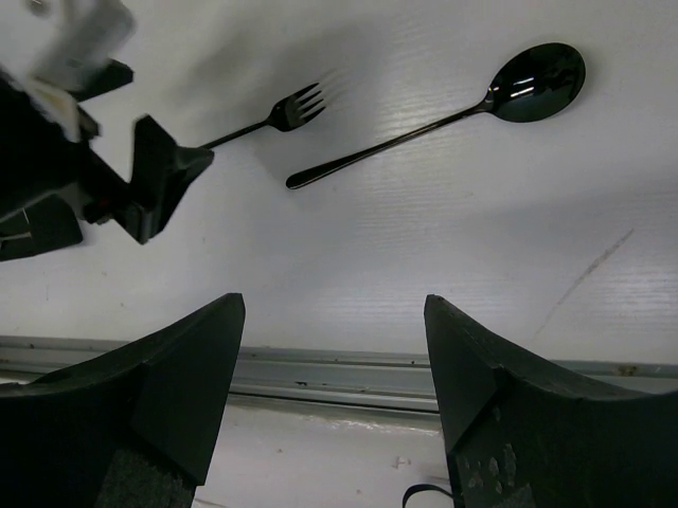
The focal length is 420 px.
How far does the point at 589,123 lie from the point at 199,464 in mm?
253

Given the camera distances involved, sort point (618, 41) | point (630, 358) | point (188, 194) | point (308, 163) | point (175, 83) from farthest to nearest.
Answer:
point (188, 194) > point (175, 83) > point (308, 163) > point (630, 358) > point (618, 41)

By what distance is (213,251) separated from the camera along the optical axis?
1.254 feet

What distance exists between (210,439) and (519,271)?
0.223 meters

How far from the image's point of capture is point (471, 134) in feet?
0.861

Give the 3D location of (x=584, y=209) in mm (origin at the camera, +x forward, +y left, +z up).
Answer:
(248, -142, 25)

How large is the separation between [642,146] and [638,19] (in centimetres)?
6.5

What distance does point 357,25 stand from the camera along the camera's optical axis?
0.273 metres

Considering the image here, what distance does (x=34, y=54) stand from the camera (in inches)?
5.91

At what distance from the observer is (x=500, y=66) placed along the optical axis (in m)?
0.245

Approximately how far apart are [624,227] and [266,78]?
26.1 cm

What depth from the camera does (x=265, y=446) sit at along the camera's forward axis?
42.0 cm

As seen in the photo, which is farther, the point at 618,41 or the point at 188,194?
the point at 188,194

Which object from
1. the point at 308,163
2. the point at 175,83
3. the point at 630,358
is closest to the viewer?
the point at 630,358

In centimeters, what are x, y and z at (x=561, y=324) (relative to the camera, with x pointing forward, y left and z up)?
(27.2, -14.1, -4.8)

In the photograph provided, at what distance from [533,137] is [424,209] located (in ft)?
0.267

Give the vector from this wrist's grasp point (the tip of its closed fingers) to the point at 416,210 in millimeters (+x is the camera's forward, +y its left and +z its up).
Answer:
(142, -54, 48)

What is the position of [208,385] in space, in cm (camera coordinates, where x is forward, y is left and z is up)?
(11.3, 3.8, -3.7)

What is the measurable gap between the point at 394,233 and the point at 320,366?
14.9 cm

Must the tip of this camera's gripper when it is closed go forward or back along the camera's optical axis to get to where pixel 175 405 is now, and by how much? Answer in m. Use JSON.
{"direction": "back", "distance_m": 0.056}

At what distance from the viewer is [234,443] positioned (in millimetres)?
439

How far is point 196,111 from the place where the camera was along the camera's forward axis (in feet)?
1.135

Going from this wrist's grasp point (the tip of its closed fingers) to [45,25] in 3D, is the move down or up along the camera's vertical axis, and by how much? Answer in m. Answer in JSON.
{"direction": "up", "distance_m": 0.099}

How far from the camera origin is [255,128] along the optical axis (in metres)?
0.325

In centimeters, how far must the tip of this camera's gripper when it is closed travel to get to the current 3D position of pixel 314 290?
20.0

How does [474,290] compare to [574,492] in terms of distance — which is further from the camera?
[474,290]

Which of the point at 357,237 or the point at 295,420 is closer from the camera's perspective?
the point at 357,237
